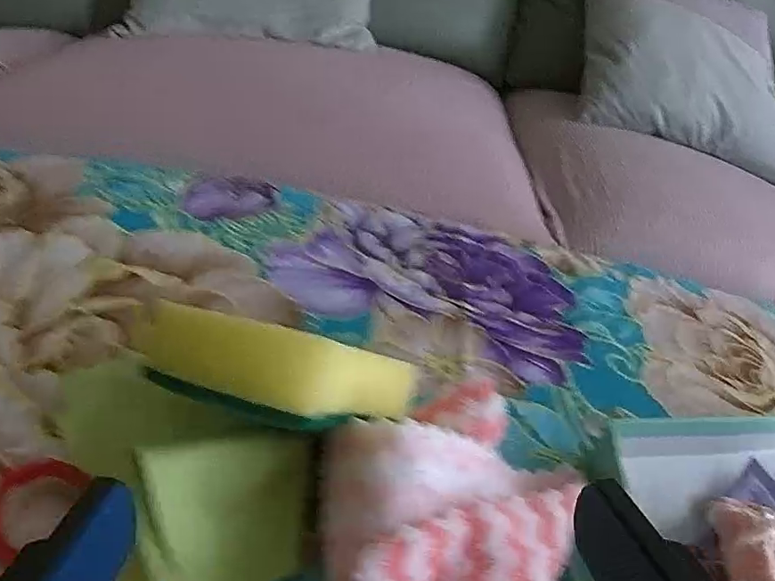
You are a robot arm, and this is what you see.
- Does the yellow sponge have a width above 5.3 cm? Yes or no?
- no
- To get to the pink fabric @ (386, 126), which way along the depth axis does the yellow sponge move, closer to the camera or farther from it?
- farther
